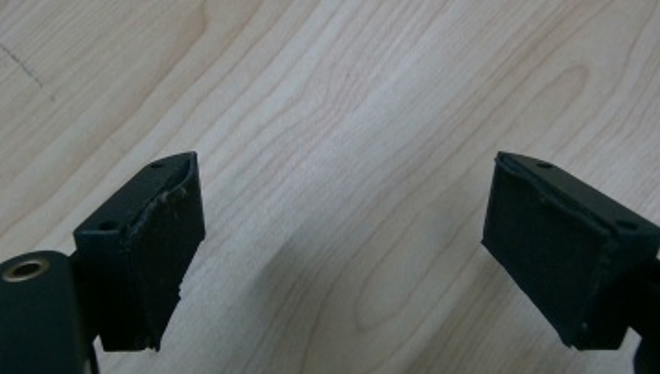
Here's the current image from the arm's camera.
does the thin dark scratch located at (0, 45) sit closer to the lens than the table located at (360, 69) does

No

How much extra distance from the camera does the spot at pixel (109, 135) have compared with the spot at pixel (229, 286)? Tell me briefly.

The gap is 2.7 centimetres.

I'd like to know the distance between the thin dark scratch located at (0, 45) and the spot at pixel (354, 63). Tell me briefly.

About 16.2 centimetres.

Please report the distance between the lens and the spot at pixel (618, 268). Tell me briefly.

The spot at pixel (618, 268) sits about 6.7 centimetres away.

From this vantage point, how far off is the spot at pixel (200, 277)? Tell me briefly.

Its depth is about 12.0 centimetres.

